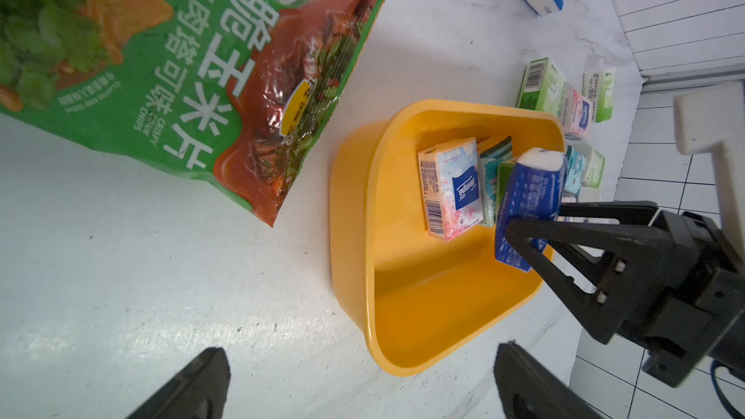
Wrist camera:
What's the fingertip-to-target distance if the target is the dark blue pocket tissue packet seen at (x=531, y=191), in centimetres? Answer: about 16.5 cm
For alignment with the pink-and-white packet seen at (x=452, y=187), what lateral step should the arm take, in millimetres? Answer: right: 81 mm
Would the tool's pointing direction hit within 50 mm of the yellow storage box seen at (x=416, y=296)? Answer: no
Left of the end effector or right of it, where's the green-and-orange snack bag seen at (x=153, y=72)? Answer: left
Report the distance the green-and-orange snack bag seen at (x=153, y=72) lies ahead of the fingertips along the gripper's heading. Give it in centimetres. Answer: about 5.1 cm
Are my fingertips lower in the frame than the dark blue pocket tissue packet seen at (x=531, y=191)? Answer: yes
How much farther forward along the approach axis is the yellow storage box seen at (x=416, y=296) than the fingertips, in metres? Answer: about 0.131 m
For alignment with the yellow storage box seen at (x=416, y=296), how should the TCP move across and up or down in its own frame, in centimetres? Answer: right: 5.7 cm; down: 10.5 cm
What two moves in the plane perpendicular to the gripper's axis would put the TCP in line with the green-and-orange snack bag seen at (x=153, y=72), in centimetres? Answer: left: 7.5 cm; up: 7.9 cm
